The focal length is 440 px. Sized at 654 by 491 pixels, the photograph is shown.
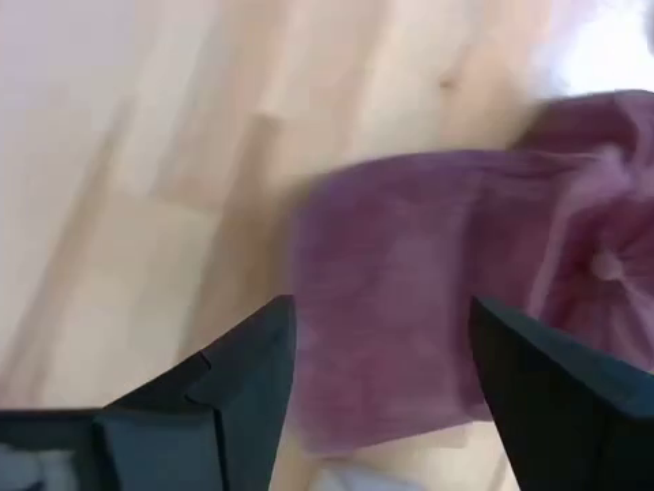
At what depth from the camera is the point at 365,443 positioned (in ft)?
0.64

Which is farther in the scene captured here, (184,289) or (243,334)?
(184,289)

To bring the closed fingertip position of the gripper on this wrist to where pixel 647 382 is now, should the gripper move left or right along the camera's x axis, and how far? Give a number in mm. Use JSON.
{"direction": "right", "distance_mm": 31}

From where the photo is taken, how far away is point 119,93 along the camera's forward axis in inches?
6.49

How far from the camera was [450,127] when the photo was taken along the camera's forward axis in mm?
219

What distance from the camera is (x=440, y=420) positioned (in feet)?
0.64

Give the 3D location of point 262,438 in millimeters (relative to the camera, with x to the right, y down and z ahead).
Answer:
(-11, 33, 75)

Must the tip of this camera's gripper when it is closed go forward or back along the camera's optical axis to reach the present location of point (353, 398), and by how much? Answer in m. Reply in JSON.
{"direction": "forward", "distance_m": 0.079}

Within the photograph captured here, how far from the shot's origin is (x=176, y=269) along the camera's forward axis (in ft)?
0.60

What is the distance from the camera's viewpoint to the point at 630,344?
0.722 ft

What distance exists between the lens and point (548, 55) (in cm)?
23.4

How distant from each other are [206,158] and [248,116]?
0.96 inches

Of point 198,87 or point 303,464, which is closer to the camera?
point 198,87

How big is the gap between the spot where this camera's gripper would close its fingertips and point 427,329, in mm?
84

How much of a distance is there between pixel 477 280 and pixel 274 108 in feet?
0.37

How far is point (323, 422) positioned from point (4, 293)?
0.424 ft

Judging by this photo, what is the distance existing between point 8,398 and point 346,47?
0.19m

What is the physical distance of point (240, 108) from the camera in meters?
0.18

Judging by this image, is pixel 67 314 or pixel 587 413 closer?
pixel 587 413

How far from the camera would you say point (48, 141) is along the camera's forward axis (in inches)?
6.28

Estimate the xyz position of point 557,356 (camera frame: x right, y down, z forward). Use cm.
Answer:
(3.9, 1.9, 7.2)

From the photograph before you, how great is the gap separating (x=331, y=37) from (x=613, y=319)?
0.658 ft

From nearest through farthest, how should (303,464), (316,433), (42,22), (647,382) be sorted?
(647,382) → (42,22) → (316,433) → (303,464)

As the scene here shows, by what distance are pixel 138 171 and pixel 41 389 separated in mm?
90

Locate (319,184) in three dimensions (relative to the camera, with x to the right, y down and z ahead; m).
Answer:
(-0.003, -0.027, 0.198)

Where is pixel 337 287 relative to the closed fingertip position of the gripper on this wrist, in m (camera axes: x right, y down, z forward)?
(-0.012, -0.002, 0.073)

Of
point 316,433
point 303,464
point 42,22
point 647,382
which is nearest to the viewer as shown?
point 647,382
